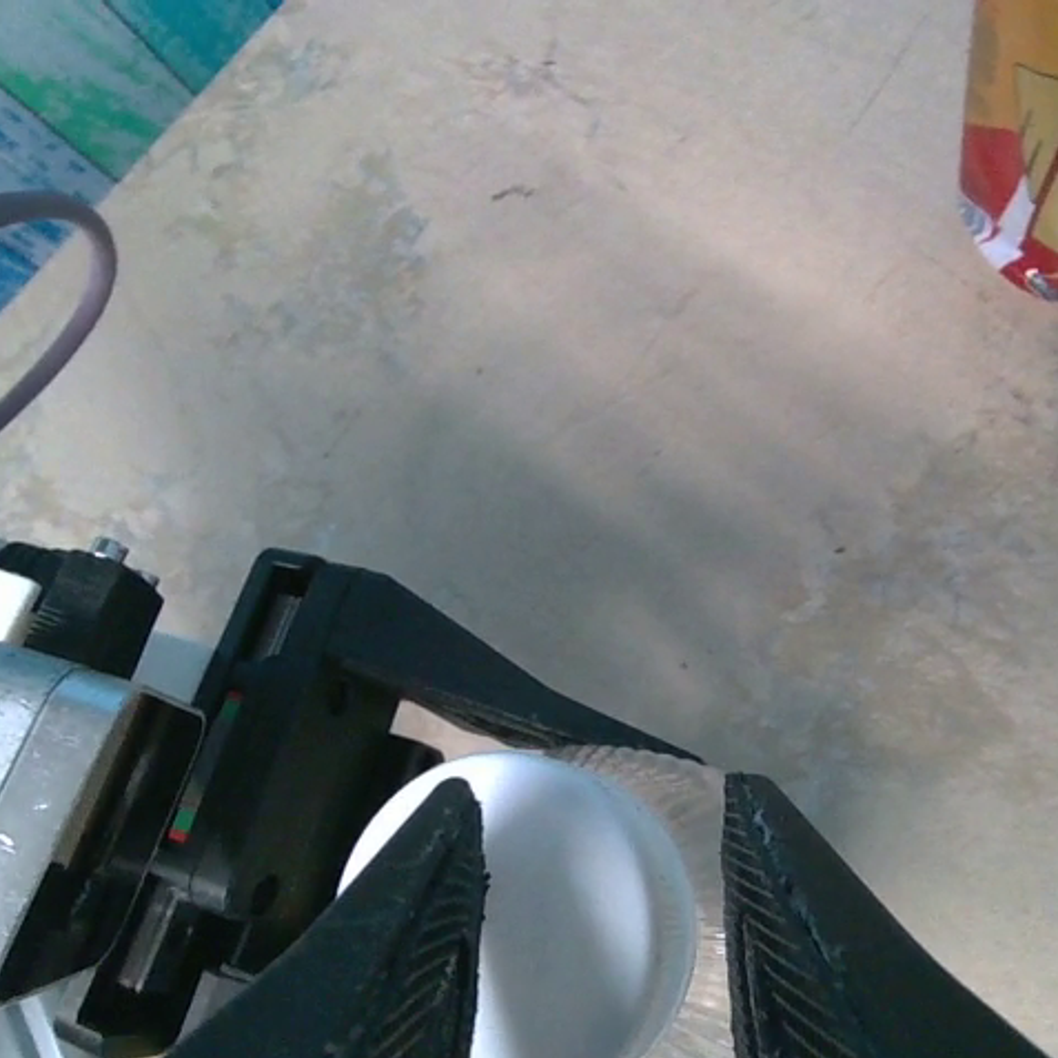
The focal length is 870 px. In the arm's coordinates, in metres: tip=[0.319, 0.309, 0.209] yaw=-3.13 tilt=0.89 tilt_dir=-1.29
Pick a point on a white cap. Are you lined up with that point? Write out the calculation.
White cap: at (544, 877)
Where the gripper would land, going straight down: (640, 827)
Gap right in the image: about -0.011 m
Gap up in the image: about -0.006 m
Image right, in the arm's axes = (cos(yaw), sin(yaw)) = (cos(-3.13), sin(-3.13)) = (-1.000, -0.012)
Image up, in the arm's axes = (-sin(yaw), cos(yaw)) = (0.012, -1.000)
Move = gap right * image right + gap up * image up = -0.011 * (-1.000, -0.012) + (-0.006) * (0.012, -1.000) = (0.011, 0.006) m
Goal = tip + move = (0.319, 0.309) + (0.011, 0.006) = (0.330, 0.315) m
Distance to move = sqrt(0.011^2 + 0.006^2) = 0.013 m
Lined up (within 0.02 m)? 0.013 < 0.02, so yes
